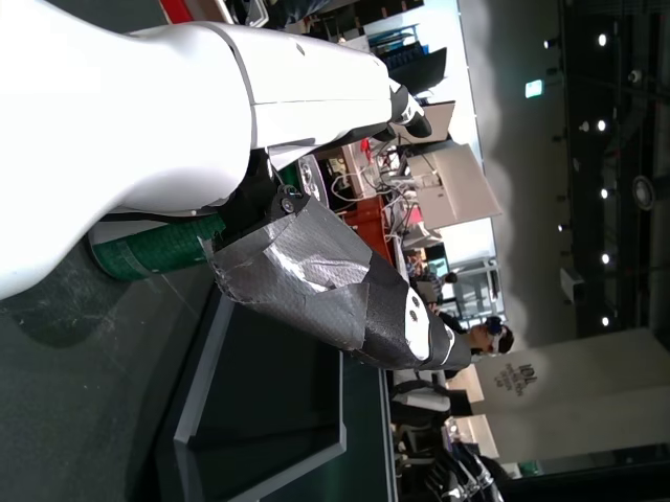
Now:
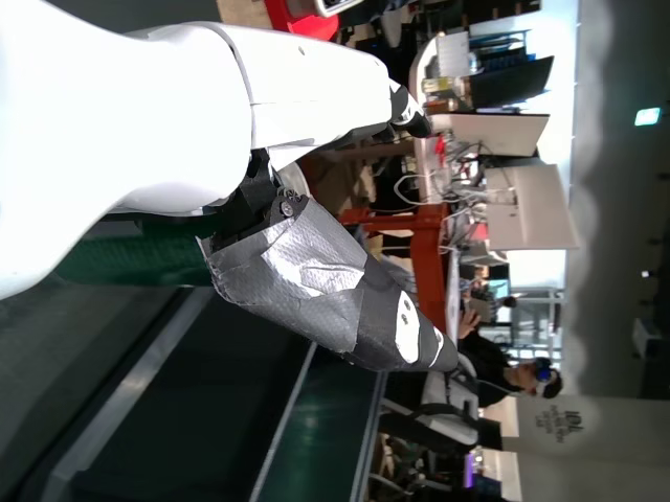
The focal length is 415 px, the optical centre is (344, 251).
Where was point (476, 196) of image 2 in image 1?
[405, 183]
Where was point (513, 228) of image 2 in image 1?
[443, 207]
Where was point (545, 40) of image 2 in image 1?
[434, 31]
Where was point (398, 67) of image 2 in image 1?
hidden
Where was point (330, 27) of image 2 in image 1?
hidden
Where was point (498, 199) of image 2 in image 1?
[425, 183]
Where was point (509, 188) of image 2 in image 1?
[432, 172]
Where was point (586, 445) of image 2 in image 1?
[542, 391]
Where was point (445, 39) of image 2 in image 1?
[347, 44]
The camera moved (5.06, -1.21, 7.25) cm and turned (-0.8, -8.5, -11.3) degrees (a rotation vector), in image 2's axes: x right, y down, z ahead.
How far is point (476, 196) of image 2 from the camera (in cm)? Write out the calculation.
Same point in image 1: (405, 183)
Lens distortion: small
With the camera's turn undone = (405, 183) rotated by (0.8, 8.5, 11.3) degrees = (483, 195)
Shift in x = 483 − 476 = 7 px, too small to triangulate
Depth ≈ 171.4 cm
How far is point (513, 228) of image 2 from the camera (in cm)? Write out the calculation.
Same point in image 1: (443, 207)
Lens distortion: small
With the camera's turn undone = (443, 207) rotated by (0.8, 8.5, 11.3) degrees = (519, 226)
Shift in x = 519 − 513 = 6 px, too small to triangulate
Depth ≈ 159.3 cm
